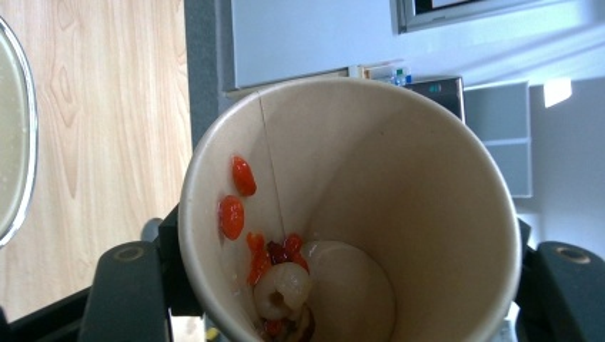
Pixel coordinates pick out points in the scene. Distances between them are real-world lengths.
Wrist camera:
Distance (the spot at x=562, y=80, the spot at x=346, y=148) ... 2.3 m
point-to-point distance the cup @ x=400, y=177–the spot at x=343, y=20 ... 1.5 m
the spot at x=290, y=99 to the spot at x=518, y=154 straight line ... 2.2 m
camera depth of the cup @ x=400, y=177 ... 0.1 m
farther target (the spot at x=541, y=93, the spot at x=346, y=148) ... The spot at x=541, y=93
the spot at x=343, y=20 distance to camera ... 1.4 m
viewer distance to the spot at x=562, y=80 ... 1.8 m
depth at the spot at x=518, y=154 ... 1.9 m
